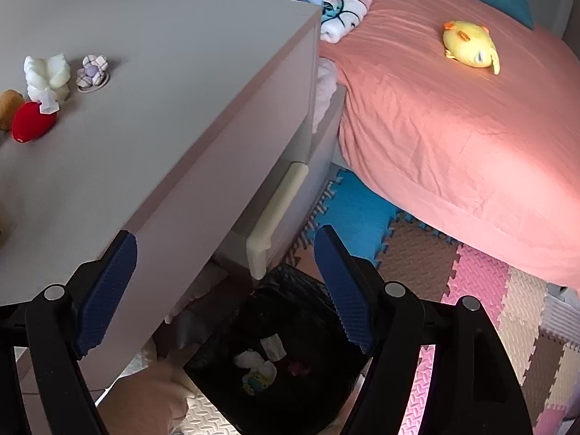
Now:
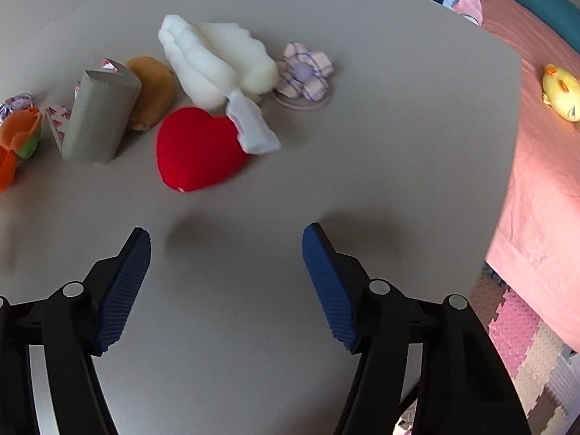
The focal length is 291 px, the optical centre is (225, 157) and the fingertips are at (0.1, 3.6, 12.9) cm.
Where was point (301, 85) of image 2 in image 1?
[91, 78]
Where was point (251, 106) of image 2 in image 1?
[50, 93]
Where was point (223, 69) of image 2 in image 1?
[38, 79]
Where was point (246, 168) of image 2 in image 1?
[52, 125]
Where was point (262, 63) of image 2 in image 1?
[59, 71]
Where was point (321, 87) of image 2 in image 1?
[98, 76]
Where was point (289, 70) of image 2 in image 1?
[84, 71]
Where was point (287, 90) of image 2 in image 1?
[81, 83]
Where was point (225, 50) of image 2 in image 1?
[46, 69]
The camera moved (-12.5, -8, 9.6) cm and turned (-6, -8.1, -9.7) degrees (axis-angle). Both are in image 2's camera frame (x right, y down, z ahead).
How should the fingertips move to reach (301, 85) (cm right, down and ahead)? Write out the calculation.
Match in image 1: (91, 78)
Lens distortion: too large to triangulate
Estimated depth ≈ 16.5 cm
Right of the camera ≈ 4.5 cm
Down from the camera ≈ -4.3 cm
From the fingertips = (right, down, depth) - fingertips = (4.5, -4.3, 16.5) - (0.1, 3.6, 12.9) = (4.4, -7.9, 3.6) cm
Between the fingers? no
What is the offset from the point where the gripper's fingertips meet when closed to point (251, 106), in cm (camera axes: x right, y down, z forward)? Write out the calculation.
Match in image 1: (50, 93)
Lens distortion: too large to triangulate
Estimated depth ≈ 13.7 cm
Right of the camera = (x - centre x) * depth / focal length = (251 - 225) * 13.7 / 291 = 1.2 cm
Down from the camera = (y - centre y) * depth / focal length = (106 - 157) * 13.7 / 291 = -2.4 cm
From the fingertips = (right, down, depth) - fingertips = (1.2, -2.4, 13.7) - (0.1, 3.6, 12.9) = (1.1, -6.0, 0.8) cm
Between the fingers? no
